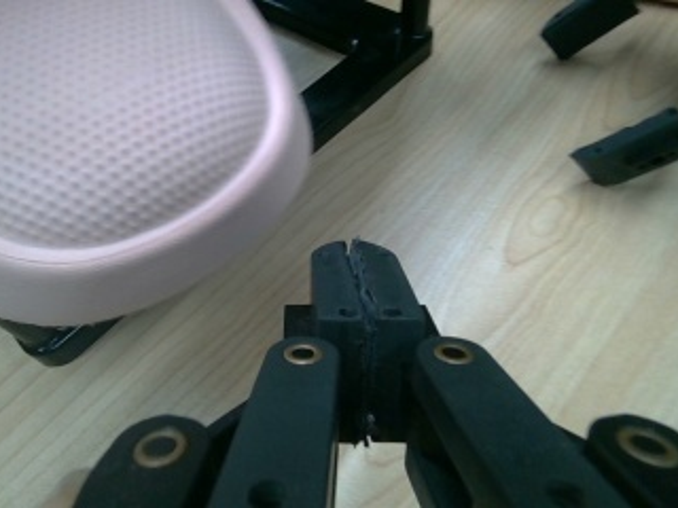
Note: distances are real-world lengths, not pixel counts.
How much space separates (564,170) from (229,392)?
0.596 ft

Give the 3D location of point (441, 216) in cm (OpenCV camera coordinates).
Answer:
(4.6, -1.7, 21.4)

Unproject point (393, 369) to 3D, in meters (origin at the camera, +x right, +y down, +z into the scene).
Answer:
(0.009, 0.020, 0.082)

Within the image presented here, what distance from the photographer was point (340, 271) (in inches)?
4.08

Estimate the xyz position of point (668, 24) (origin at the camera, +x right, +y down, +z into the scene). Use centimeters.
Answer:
(18.8, -13.2, 27.9)

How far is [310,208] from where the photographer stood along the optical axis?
22.1 cm

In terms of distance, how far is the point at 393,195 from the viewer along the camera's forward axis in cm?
22.2

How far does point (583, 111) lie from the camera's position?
24.5 cm

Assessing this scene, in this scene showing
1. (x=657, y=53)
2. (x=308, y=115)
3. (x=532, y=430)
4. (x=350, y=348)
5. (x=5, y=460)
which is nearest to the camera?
(x=532, y=430)

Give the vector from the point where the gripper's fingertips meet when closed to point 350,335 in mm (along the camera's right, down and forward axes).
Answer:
(2, 7, -32)

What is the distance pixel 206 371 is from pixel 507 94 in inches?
8.29

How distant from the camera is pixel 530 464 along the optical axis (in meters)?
0.052

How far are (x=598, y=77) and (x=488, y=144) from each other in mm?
80

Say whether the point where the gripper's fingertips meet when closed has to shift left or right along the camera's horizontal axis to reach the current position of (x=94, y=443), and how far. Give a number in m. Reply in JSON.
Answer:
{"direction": "left", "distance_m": 0.092}

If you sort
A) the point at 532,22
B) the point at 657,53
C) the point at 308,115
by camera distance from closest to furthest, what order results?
the point at 308,115 → the point at 657,53 → the point at 532,22

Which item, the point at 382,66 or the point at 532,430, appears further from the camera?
the point at 382,66

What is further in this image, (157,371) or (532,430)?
(157,371)

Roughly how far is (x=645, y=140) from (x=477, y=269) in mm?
80

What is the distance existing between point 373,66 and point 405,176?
0.073m

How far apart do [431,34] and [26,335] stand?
25.7cm

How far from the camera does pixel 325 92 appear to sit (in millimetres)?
247

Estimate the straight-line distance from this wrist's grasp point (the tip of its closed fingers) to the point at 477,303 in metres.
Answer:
0.095

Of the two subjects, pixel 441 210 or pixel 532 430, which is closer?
pixel 532 430

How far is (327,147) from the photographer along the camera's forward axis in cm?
24.2

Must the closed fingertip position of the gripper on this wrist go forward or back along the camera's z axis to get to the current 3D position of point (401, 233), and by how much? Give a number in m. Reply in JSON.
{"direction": "forward", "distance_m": 0.096}

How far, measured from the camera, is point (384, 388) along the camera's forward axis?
83 millimetres

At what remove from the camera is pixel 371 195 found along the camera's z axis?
0.223 m
